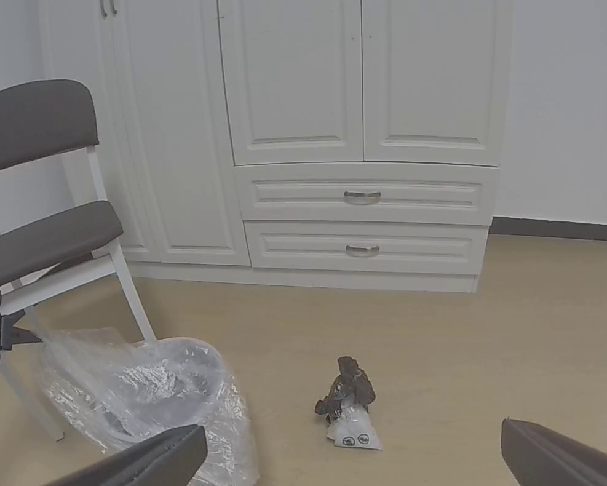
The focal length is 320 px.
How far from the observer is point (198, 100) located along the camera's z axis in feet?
3.054

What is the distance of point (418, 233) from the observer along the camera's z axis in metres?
0.945

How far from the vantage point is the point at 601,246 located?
3.938 ft

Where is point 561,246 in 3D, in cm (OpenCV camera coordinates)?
(122.1, -0.3, 122.8)

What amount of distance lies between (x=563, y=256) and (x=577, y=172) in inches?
16.45

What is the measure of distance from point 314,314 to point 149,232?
716 mm

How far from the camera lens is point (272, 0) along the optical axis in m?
0.760

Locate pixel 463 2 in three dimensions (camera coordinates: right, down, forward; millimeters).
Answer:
(382, -624, 646)

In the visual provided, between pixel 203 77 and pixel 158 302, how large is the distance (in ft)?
2.572

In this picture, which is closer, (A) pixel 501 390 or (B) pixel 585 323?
(A) pixel 501 390

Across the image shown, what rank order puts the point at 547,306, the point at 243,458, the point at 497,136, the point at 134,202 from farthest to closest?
the point at 134,202 > the point at 547,306 > the point at 497,136 > the point at 243,458

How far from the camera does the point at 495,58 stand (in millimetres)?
683

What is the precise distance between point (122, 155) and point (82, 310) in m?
0.615

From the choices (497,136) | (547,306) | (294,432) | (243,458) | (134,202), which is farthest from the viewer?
(134,202)

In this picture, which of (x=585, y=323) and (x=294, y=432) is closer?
(x=294, y=432)

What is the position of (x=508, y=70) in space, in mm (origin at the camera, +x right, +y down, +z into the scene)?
(519, -467, 684)

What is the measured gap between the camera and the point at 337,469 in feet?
1.746

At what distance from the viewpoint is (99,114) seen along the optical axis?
1027 mm

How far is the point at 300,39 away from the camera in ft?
2.604

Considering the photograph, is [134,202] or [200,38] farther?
[134,202]

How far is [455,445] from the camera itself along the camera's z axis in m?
0.532

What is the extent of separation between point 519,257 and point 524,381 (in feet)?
2.376

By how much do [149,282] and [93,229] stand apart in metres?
0.733
